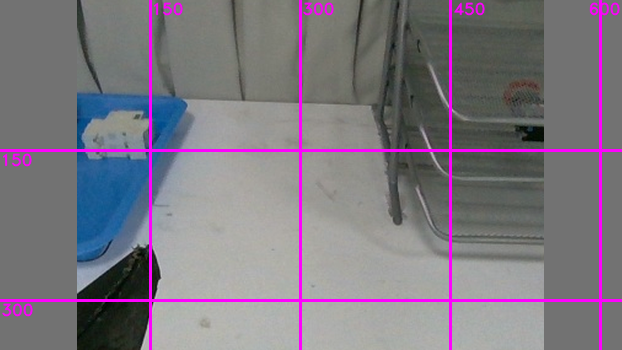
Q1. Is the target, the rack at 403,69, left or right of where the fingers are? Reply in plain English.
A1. Easy: right.

